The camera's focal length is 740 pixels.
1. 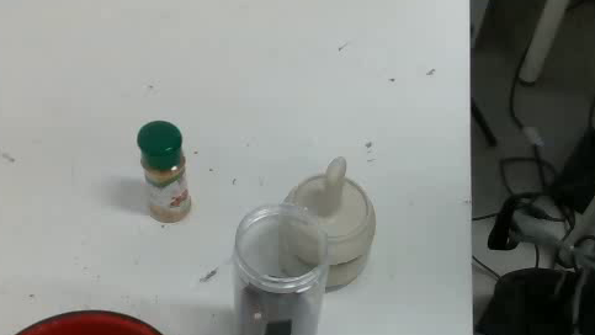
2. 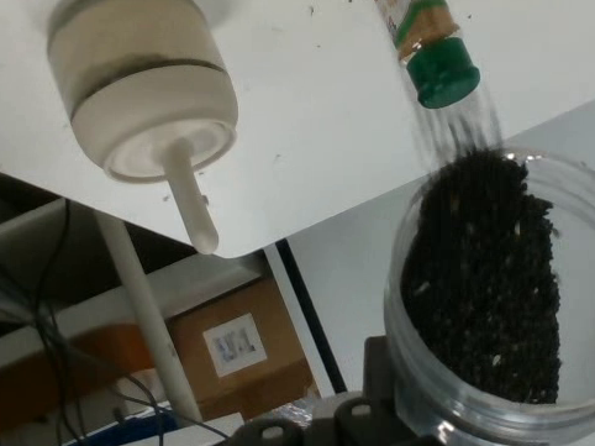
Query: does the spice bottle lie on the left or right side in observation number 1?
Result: left
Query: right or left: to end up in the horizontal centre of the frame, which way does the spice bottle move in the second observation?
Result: left
